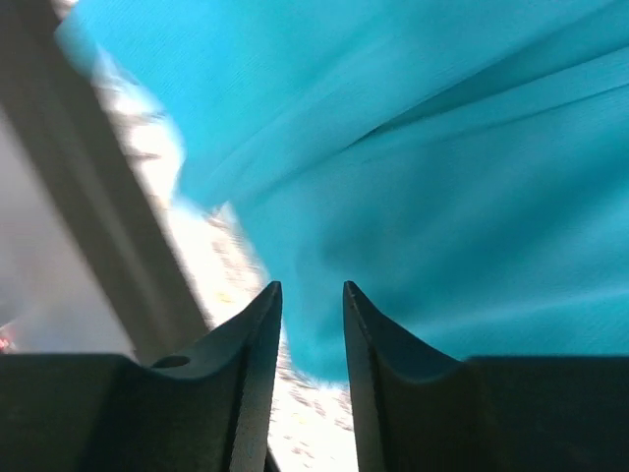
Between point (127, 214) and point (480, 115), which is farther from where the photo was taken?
point (127, 214)

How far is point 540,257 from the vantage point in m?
0.141

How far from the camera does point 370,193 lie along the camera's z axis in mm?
162

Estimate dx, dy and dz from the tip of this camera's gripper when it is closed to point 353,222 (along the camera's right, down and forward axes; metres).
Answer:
(0.018, -0.027, 0.020)

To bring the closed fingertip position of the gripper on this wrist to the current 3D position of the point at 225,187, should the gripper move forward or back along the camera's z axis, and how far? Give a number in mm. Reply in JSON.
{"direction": "forward", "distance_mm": 41}

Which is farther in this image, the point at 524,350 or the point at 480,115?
the point at 524,350

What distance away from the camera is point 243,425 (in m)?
0.074

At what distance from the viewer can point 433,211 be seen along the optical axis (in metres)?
0.154

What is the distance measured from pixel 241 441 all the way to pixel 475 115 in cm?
12.3

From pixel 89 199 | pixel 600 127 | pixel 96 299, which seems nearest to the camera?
pixel 600 127

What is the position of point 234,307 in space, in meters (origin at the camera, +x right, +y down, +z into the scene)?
(-0.049, 0.041, 0.234)

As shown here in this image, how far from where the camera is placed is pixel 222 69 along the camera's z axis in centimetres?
16.5

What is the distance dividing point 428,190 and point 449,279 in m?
0.038

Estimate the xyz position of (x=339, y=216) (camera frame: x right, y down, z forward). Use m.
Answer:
(0.011, -0.010, 0.171)

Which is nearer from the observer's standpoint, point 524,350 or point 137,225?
point 524,350

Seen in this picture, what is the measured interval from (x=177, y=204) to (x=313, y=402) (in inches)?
5.69

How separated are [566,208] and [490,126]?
0.125 ft

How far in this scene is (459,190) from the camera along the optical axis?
0.481 feet

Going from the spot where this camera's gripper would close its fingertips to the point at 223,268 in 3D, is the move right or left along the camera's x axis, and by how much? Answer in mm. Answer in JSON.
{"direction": "left", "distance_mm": 51}

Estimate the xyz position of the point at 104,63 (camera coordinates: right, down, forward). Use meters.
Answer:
(-0.106, -0.089, 0.193)

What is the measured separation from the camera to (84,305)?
35.7cm

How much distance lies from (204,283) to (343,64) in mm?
155

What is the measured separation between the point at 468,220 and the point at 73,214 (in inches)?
10.87

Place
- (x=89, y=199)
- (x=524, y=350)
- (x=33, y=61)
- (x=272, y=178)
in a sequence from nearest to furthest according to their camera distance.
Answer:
(x=524, y=350) → (x=272, y=178) → (x=33, y=61) → (x=89, y=199)

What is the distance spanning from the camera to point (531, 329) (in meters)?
0.151

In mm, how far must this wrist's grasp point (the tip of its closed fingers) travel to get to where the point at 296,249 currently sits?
40

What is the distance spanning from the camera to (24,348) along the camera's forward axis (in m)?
0.545
